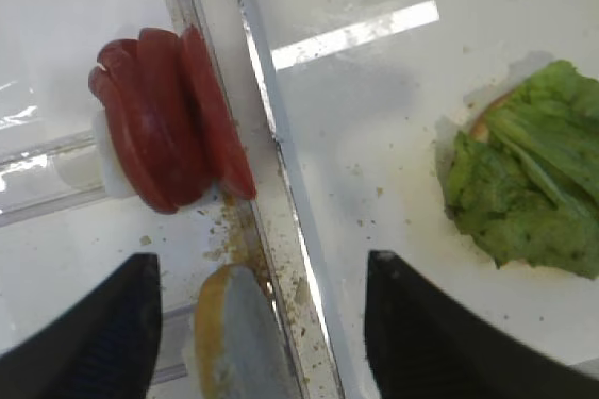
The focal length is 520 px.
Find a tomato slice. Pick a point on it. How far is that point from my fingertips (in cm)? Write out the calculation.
Where the fingertips would meet: at (264, 288), depth ~ 12.1 cm
Tomato slice: at (223, 148), depth ~ 21.4 cm
Forward = object depth - fingertip depth = 21.4 - 12.1 = 9.3 cm
Right of the fingertips ~ -1.6 cm
Down from the fingertips ~ -3.6 cm
Total distance = sqrt(forward**2 + right**2 + down**2) = sqrt(9.3**2 + (-1.6)**2 + (-3.6)**2) = 10.1 cm
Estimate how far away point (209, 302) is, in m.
0.208
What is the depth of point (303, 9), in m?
0.269
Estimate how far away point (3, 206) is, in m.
0.276
